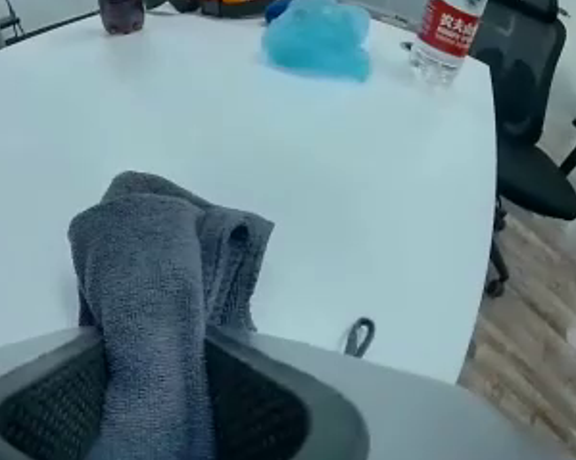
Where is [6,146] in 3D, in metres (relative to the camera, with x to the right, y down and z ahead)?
(-0.210, -0.061, 0.145)

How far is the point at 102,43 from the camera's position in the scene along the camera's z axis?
0.914ft

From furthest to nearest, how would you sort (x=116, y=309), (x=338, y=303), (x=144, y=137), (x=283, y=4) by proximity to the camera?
1. (x=283, y=4)
2. (x=144, y=137)
3. (x=338, y=303)
4. (x=116, y=309)

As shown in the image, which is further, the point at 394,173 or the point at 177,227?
the point at 394,173

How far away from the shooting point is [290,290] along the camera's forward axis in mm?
146

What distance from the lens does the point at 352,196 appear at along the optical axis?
196 millimetres

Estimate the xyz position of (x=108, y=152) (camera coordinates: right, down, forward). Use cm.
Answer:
(-12.0, -5.3, 16.7)

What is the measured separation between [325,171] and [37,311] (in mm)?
190

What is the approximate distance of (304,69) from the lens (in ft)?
0.966

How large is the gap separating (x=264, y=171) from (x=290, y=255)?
0.205 ft

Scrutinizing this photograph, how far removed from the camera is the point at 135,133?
18.5 cm

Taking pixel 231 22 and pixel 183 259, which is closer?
pixel 183 259

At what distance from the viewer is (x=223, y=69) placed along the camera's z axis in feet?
0.879

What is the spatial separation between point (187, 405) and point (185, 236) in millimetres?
56

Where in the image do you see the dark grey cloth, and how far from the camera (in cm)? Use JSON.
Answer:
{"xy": [152, 275], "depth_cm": 8.7}

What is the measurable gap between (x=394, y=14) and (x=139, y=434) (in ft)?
16.950

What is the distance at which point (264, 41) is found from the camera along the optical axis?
30.2cm

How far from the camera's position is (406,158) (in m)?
0.235
